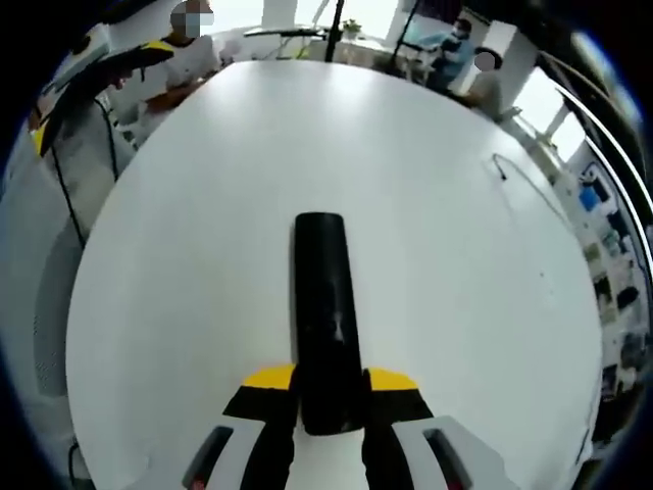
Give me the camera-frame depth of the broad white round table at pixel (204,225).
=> 15.4 cm
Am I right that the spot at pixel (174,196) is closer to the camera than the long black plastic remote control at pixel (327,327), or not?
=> no
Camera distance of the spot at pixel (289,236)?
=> 16.2 cm
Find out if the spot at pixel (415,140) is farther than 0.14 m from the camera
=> yes
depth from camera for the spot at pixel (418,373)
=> 13.2 cm
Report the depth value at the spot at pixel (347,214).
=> 18.1 cm
